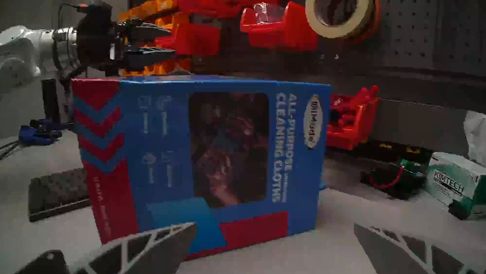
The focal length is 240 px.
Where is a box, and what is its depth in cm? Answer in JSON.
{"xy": [205, 159], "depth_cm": 21.3}
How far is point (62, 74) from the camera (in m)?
0.352
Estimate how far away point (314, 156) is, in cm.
26.9
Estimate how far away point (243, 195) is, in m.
0.244
